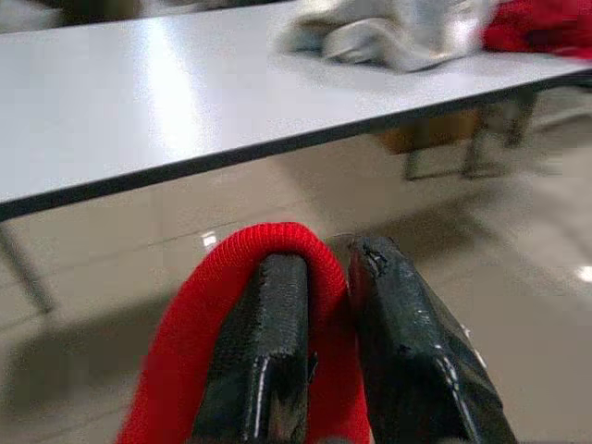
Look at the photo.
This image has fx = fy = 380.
Using depth, how far is pixel (126, 174) from pixel (512, 47) in m?
Roughly 0.505 meters

Which is farther away in this picture, pixel (144, 179) or pixel (228, 302)?
Pixel (144, 179)

Pixel (414, 75) and pixel (268, 289): which of them is farther from the lens?
Pixel (414, 75)

Say how far pixel (228, 302) is from pixel (268, 289). (Unit: m)
Roughly 0.019 meters

which of pixel (126, 174) and pixel (442, 93) does the camera see from farther away
Pixel (442, 93)

From where this photo was taken, how far away is pixel (512, 47) in m?
Roughly 0.490 meters

Tell me the distance between pixel (144, 179) and pixel (442, 93). (Unit: m)
Roughly 0.304 meters

